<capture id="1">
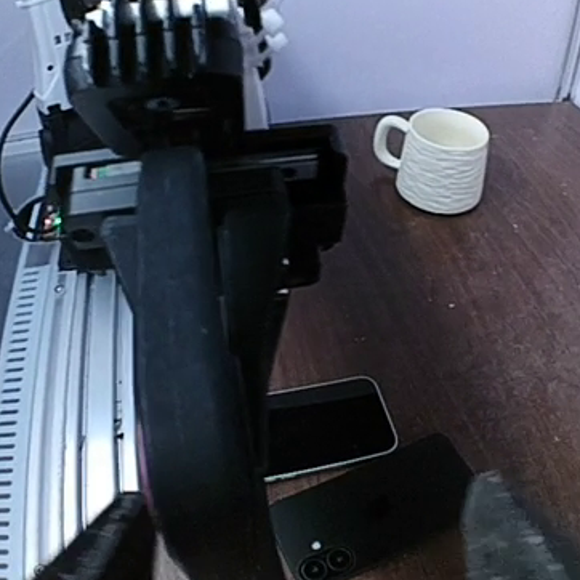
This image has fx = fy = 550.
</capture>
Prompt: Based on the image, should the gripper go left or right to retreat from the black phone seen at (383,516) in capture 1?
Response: left

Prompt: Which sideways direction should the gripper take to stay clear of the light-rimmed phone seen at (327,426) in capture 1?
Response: left

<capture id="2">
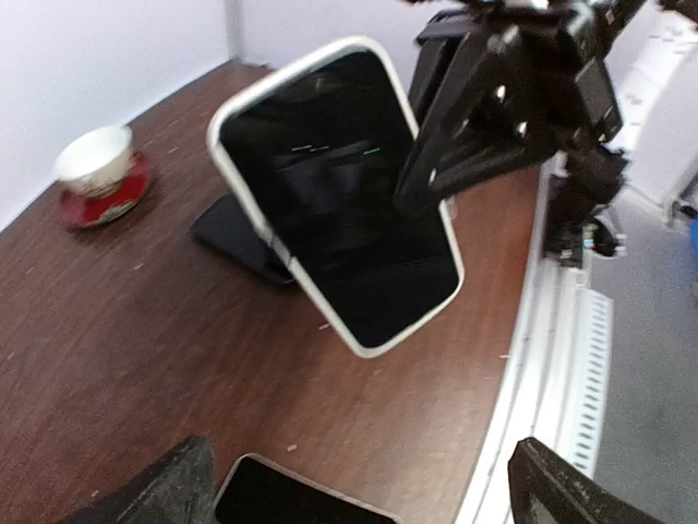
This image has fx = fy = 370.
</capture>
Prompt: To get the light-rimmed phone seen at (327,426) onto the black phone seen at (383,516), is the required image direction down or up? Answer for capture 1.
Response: down

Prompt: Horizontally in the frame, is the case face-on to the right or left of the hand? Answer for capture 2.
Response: left

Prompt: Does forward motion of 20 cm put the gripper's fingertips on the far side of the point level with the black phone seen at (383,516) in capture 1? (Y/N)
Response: Y

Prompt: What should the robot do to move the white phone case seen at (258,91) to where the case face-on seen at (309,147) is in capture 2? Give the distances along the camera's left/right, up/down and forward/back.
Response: right: 1.7 cm, down: 1.6 cm, forward: 1.7 cm

